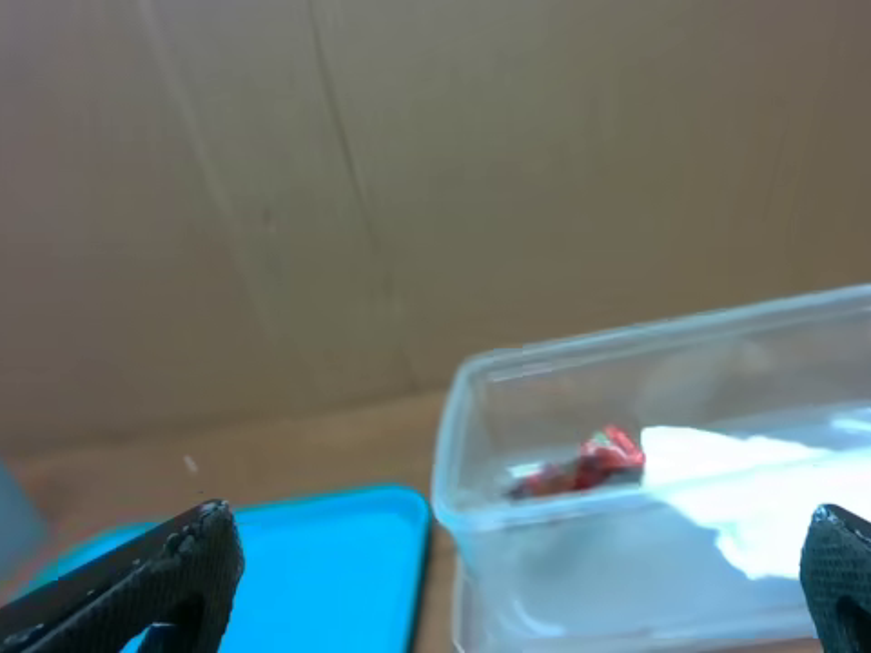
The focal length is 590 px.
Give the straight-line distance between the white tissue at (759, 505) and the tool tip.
I estimate 23.4 cm.

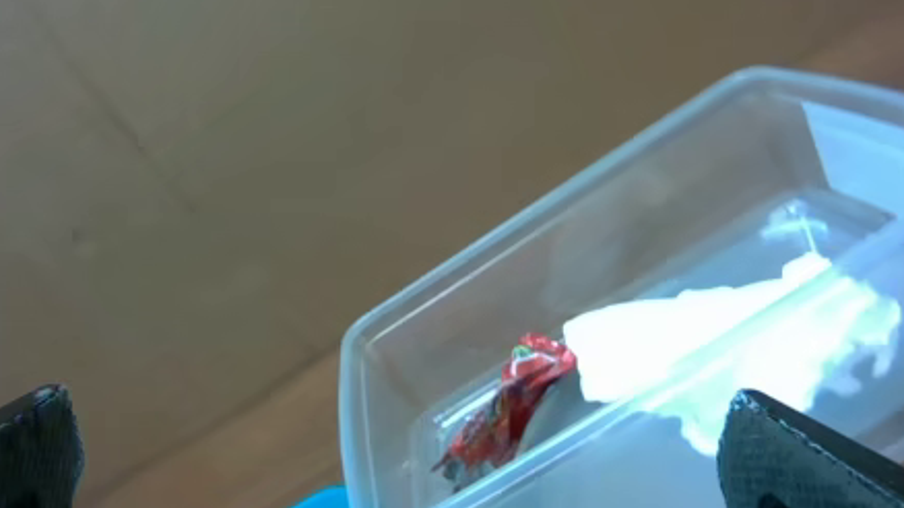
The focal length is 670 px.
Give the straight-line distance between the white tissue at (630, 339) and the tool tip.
I estimate 34.0 cm.

